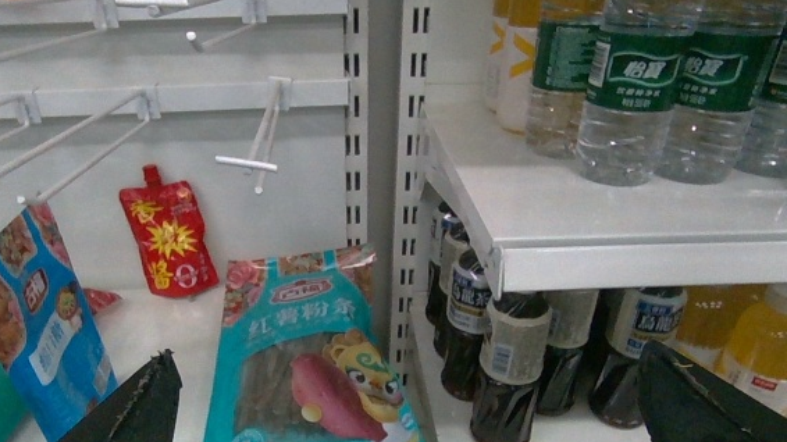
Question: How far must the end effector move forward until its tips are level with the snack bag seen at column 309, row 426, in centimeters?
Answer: 27.7 cm

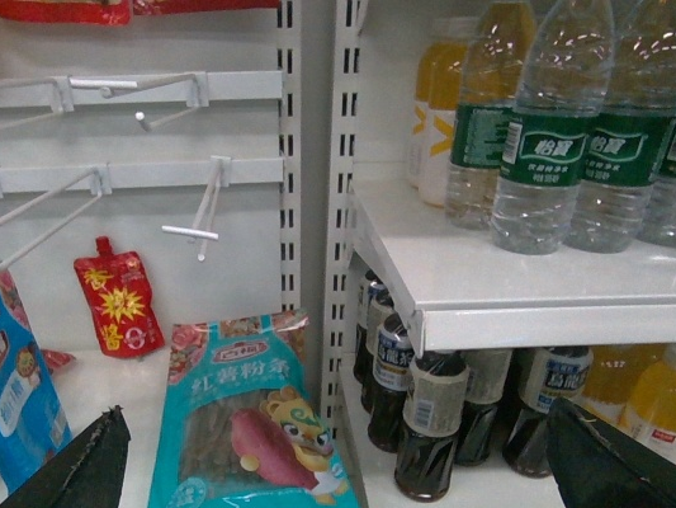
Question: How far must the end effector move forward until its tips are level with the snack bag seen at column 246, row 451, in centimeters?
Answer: 30.5 cm

